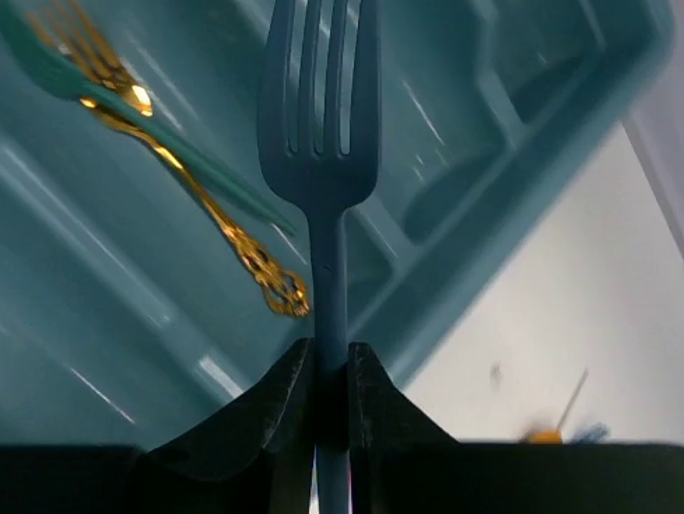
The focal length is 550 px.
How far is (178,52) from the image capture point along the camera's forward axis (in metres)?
0.282

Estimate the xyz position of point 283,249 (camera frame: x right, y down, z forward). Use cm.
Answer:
(-3.4, -0.4, 32.1)

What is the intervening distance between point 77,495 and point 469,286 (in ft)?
0.902

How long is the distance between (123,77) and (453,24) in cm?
18.5

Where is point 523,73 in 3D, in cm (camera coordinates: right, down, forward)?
(13.4, -13.4, 40.5)

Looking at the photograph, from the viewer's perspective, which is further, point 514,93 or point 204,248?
point 514,93

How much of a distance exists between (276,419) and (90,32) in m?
0.249

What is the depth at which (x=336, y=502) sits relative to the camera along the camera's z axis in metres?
0.121

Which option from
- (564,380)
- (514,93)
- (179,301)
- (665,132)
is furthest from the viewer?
(665,132)

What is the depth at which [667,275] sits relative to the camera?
0.548 meters

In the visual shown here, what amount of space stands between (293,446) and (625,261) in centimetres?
49.9

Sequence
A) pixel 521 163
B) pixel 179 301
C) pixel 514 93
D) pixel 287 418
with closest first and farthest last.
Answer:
pixel 287 418 → pixel 179 301 → pixel 521 163 → pixel 514 93

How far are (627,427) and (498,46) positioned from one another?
0.381 metres

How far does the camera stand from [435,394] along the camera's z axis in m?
0.396

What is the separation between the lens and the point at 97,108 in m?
0.271

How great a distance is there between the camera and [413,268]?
318 millimetres

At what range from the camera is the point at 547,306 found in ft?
1.494

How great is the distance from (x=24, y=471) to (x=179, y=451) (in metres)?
0.043

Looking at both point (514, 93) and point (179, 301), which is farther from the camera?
point (514, 93)

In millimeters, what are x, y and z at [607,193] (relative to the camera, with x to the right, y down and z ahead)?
(241, -57, 491)

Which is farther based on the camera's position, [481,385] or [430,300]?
[481,385]

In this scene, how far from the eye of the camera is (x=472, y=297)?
29.0 cm

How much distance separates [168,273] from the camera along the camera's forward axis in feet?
0.964
